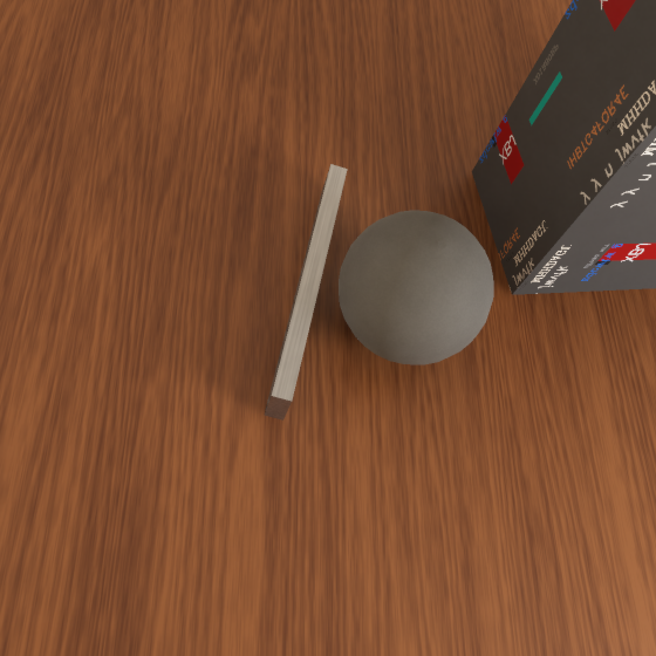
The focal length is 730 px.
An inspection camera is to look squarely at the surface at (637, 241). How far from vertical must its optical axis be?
90 deg
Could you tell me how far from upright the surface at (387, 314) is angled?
27 deg
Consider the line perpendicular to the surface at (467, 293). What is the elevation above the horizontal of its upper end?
53 deg
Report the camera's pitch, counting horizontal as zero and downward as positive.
59 deg
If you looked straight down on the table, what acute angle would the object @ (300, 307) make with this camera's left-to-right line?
79 deg
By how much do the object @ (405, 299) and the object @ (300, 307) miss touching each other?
0.8 centimetres
